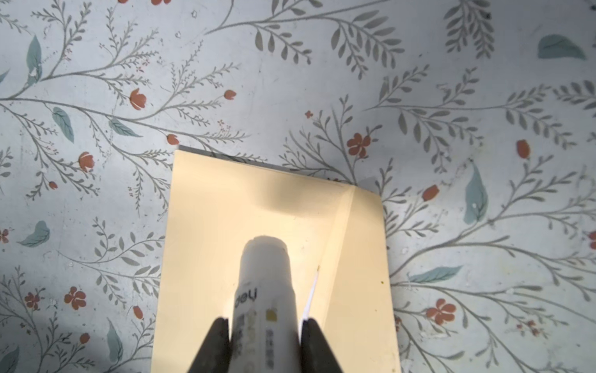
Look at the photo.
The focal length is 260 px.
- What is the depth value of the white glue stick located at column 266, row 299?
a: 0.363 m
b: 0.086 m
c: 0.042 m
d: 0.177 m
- b
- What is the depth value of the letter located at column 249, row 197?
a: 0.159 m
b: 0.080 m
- a
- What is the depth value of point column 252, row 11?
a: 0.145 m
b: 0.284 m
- a
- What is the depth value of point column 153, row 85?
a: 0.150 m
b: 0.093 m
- a
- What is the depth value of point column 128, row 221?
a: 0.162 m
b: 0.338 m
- a
